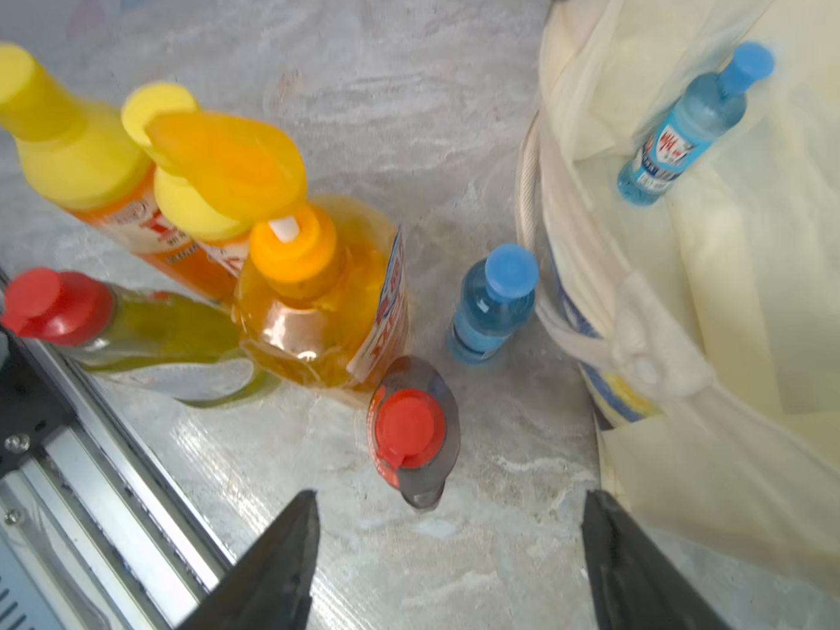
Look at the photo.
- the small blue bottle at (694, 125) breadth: 4.7 centimeters
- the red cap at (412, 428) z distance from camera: 16.1 centimeters
